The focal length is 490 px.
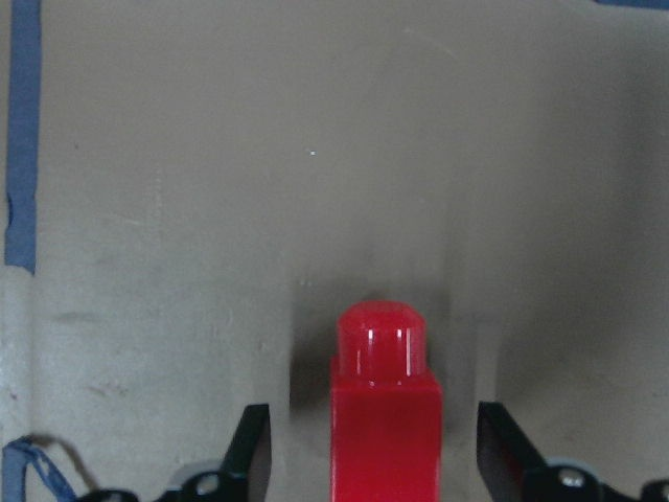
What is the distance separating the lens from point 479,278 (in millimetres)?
165

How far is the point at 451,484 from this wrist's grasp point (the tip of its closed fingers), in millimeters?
40

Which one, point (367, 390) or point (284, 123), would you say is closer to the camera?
point (367, 390)

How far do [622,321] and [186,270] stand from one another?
0.150 meters

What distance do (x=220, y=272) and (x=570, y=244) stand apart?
11.9 cm

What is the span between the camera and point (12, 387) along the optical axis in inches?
6.53

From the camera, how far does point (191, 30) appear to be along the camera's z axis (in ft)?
0.516

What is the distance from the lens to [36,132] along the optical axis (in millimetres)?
159

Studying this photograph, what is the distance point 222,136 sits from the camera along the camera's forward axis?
0.525ft

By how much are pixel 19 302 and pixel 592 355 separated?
0.645 feet

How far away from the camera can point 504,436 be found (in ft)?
0.425

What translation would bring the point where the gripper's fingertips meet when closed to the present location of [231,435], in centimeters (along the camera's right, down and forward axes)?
(-4.8, 0.6, 0.8)

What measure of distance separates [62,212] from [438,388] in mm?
133

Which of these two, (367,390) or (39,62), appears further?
(39,62)

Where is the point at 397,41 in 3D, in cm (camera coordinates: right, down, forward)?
(2.0, -6.8, 15.9)

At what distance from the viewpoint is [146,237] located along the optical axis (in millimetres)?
162

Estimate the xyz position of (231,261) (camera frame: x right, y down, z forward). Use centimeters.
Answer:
(-3.5, 0.4, 16.4)

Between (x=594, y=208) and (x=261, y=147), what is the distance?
0.373 feet

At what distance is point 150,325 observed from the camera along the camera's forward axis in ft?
0.541

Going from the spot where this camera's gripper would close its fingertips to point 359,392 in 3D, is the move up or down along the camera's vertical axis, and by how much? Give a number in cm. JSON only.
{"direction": "up", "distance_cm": 1.8}

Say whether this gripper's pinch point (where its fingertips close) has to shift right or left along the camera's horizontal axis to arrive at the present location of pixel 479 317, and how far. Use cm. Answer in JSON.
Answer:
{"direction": "right", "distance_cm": 3.7}

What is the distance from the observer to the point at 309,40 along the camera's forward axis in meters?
0.158

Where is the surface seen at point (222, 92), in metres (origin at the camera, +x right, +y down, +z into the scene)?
(-0.037, -0.052, 0.159)

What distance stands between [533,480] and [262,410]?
77 millimetres
